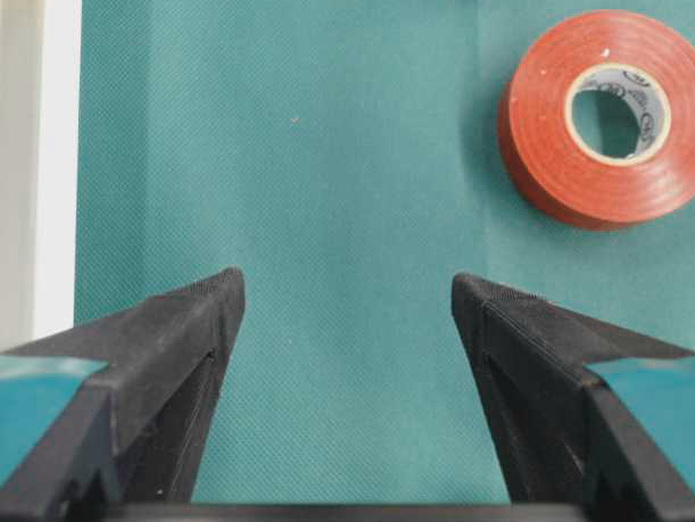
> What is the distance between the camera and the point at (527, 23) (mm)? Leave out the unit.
266
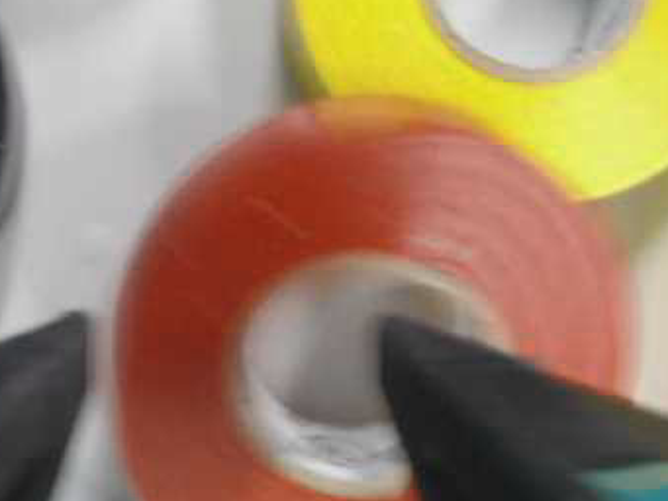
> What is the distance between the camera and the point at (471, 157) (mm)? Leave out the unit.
168
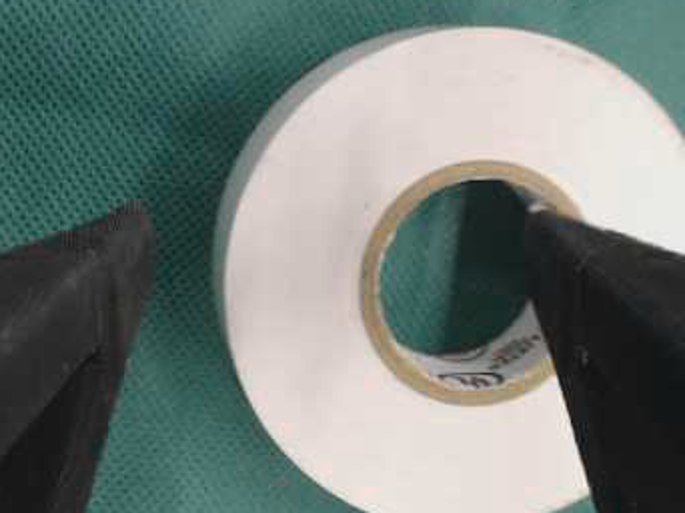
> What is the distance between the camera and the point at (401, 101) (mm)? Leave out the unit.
180
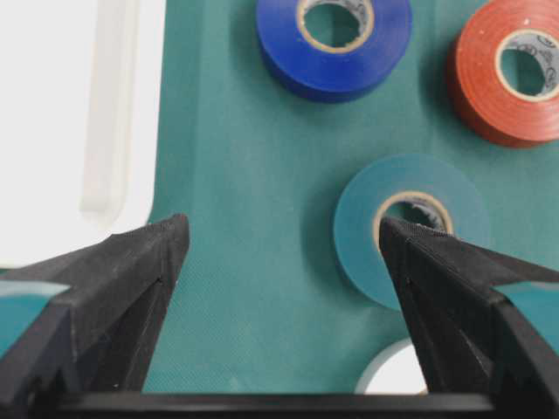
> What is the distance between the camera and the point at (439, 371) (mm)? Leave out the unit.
126
